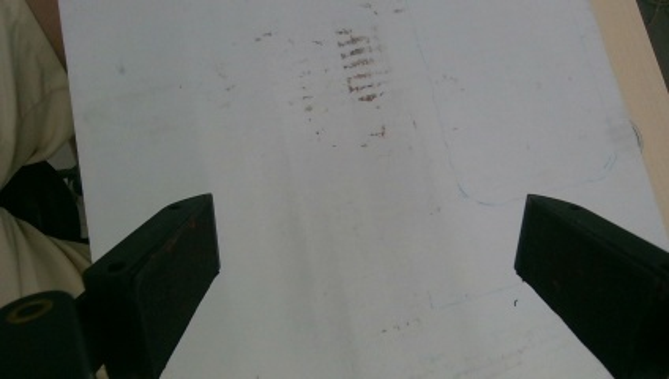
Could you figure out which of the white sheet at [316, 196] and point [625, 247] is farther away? The white sheet at [316, 196] is the farther one.
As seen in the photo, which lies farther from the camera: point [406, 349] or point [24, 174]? Point [24, 174], it's more distant.
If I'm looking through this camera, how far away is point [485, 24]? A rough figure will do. Looks like 34 centimeters.
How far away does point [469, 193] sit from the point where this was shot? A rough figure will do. Roughly 31 centimeters.
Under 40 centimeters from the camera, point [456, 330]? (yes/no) Yes.
